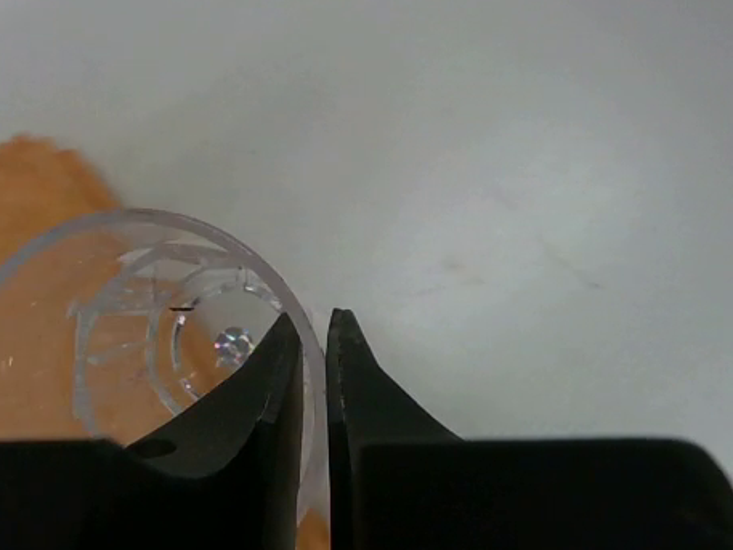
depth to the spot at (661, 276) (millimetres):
301
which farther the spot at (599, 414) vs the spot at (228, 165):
spot at (228, 165)
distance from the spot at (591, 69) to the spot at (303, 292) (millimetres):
187
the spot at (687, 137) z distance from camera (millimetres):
309
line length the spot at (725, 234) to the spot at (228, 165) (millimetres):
253
